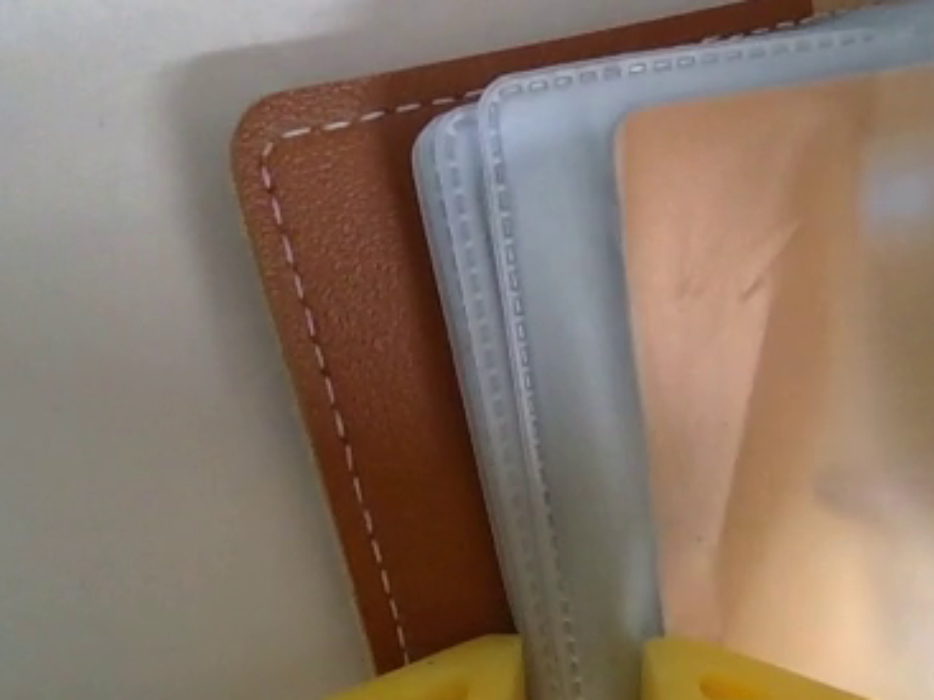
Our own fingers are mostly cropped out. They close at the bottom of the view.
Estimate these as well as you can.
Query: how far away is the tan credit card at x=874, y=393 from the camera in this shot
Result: 9.4 centimeters.
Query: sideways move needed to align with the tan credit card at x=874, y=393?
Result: Right by 2.7 centimeters.
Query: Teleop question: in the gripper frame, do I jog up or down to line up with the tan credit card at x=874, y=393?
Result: Up.
